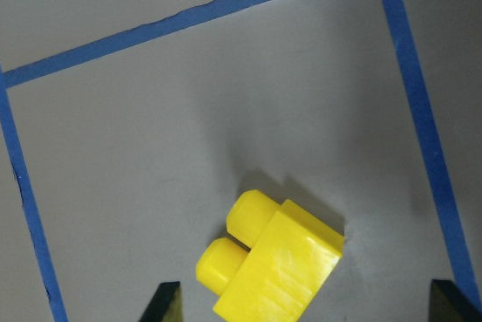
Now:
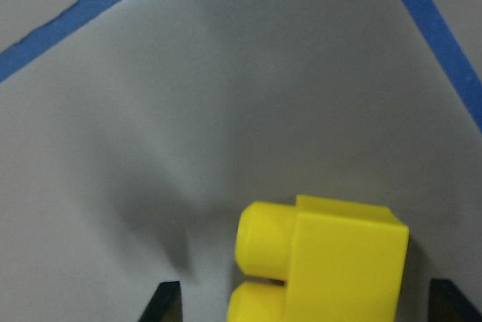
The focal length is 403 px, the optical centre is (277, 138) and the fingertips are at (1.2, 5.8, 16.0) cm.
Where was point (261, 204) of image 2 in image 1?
[258, 193]
